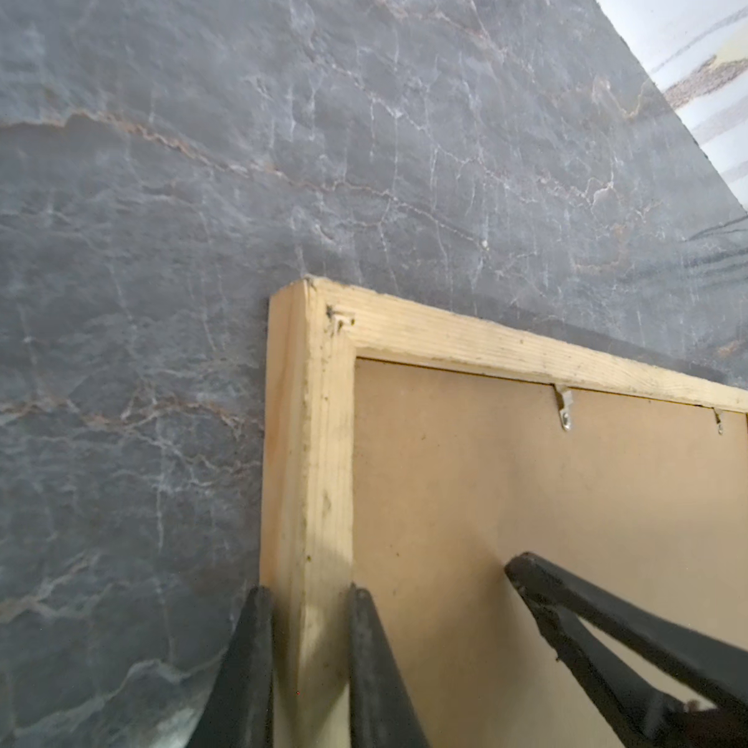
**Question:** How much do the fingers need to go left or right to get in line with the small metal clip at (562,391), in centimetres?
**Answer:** 10.3 to the right

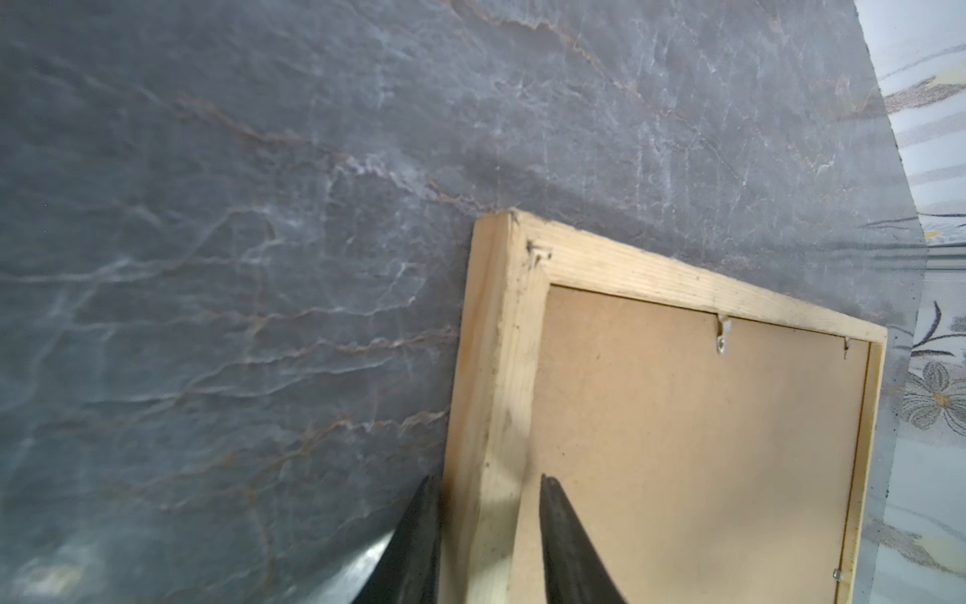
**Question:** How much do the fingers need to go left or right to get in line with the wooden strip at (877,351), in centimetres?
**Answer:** 37.6 to the right

